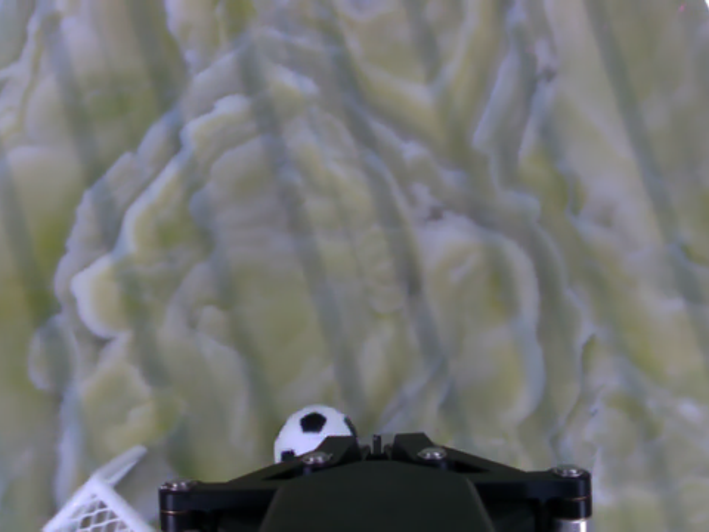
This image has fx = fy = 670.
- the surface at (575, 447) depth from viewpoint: 29 cm
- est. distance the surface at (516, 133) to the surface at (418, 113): 4 cm
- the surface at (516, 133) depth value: 30 cm
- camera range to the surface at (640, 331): 29 cm
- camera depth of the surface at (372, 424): 29 cm
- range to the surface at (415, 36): 30 cm
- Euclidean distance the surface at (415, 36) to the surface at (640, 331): 17 cm
